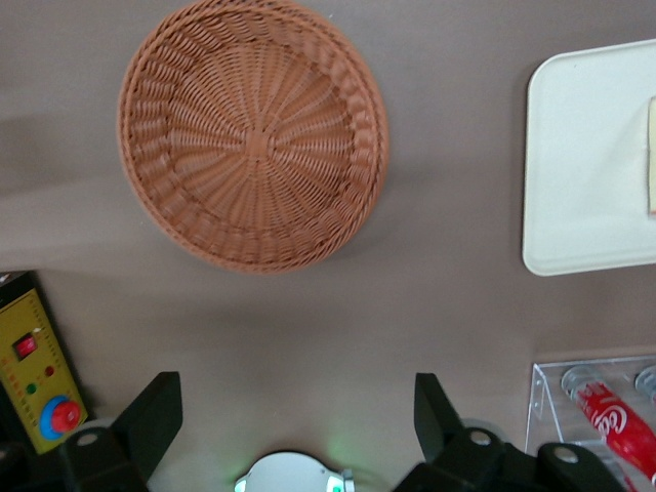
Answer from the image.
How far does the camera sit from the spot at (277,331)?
22.8 inches
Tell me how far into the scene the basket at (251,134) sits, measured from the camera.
18.2 inches
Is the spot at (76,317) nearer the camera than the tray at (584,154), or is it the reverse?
the tray at (584,154)
